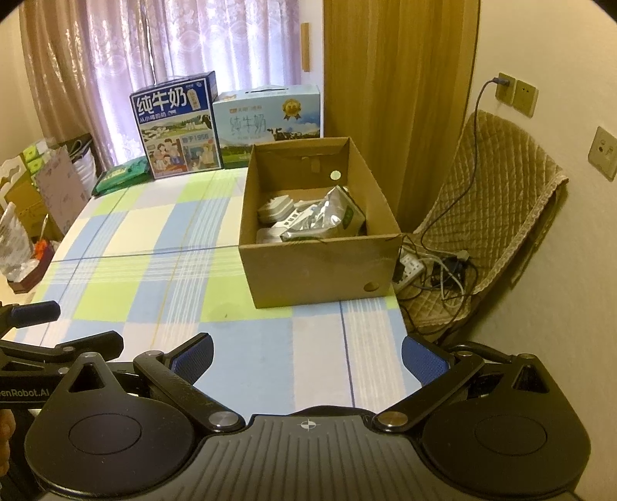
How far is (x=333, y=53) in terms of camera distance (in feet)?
2.157

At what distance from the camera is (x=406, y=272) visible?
87.3 cm

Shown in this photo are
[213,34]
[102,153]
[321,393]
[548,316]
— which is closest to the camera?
[321,393]

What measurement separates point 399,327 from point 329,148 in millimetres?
406

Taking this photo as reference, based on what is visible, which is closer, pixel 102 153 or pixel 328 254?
pixel 328 254

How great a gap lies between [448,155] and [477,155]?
234 millimetres

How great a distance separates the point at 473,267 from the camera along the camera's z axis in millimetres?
787

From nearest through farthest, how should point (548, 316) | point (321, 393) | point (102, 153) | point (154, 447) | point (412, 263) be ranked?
point (154, 447), point (321, 393), point (548, 316), point (412, 263), point (102, 153)

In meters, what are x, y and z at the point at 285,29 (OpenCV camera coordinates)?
(-0.112, -1.250, 1.139)

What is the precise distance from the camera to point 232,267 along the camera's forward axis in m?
0.515

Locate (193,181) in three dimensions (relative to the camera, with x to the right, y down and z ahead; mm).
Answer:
(-316, -236, 737)

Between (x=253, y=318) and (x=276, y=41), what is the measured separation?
4.862 feet

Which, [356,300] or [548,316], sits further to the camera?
[548,316]

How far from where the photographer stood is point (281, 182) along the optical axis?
0.657 m

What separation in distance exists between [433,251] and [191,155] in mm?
840

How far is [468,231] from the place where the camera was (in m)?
0.805

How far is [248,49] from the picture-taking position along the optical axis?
1.217 meters

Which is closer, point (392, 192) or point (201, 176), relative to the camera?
point (201, 176)

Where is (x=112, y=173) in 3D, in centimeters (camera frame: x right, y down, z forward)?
(-61.7, -29.5, 73.1)

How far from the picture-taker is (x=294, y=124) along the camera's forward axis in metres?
0.685

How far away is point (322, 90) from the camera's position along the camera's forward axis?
0.750 meters

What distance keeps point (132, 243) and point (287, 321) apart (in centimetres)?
41.9

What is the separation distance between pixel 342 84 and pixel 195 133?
17.57 inches
